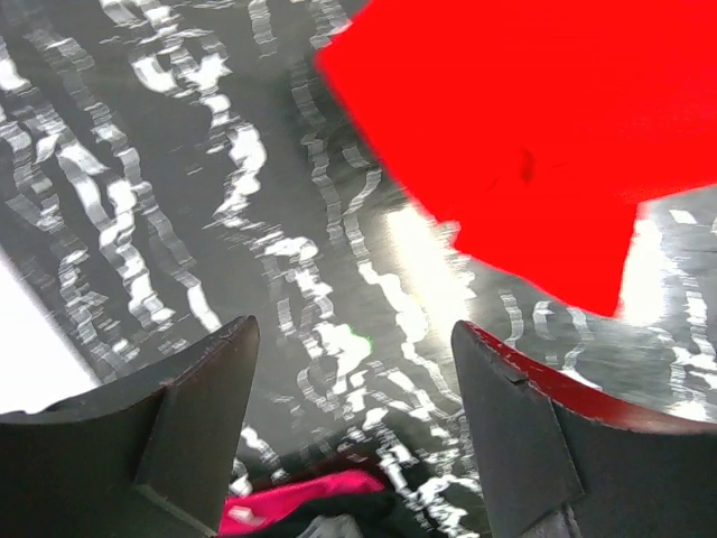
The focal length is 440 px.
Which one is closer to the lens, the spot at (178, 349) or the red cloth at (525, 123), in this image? the red cloth at (525, 123)
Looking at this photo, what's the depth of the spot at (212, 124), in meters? 0.280 meters
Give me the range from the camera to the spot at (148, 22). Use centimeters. 26.6 centimeters
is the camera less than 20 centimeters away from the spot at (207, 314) no
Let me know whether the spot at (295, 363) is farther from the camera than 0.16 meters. yes
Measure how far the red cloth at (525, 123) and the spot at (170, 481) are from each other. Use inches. 8.6 inches
